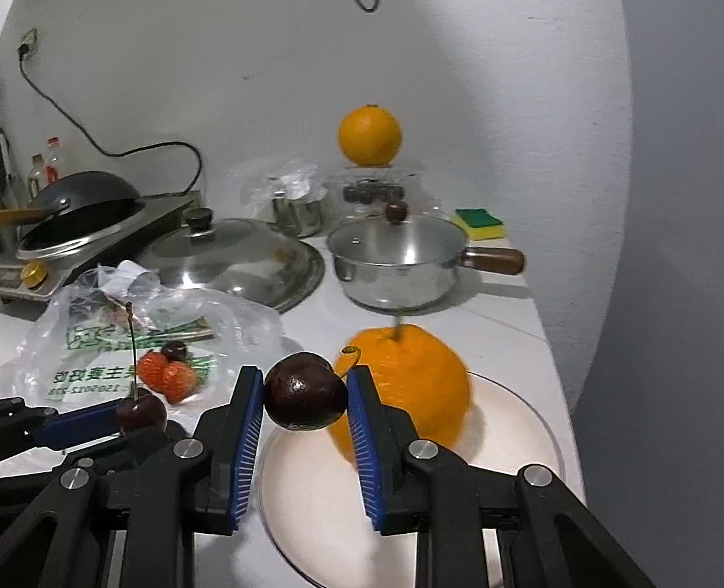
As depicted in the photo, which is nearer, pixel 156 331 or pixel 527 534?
pixel 527 534

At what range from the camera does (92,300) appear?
0.37m

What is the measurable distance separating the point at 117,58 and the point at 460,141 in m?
0.78

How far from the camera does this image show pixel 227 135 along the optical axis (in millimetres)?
687

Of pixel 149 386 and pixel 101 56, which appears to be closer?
pixel 149 386

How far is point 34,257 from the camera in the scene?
17.29 inches

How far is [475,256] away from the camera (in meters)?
0.41

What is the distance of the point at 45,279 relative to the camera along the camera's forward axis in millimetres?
385

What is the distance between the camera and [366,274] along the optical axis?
39.7cm

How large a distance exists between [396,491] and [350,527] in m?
0.16

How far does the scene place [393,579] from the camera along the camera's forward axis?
16.2 cm

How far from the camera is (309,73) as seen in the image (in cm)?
60.5

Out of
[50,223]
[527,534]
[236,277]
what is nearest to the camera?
[527,534]

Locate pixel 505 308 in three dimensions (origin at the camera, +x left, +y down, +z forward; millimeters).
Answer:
(-165, 17, 416)

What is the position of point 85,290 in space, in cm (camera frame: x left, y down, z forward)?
(31.8, 0.0, 36.2)

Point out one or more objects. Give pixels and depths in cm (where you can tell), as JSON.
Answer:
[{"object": "orange", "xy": [370, 135], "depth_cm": 49.8}, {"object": "cherry", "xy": [396, 211], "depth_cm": 42.2}, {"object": "steel pot", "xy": [396, 267], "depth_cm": 38.1}, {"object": "wok", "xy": [85, 205], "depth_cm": 55.7}, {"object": "glass lid", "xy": [235, 261]}, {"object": "white plate", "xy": [309, 510], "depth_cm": 20.4}]

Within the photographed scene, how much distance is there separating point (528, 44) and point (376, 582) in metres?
0.72

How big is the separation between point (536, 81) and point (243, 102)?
0.55 m
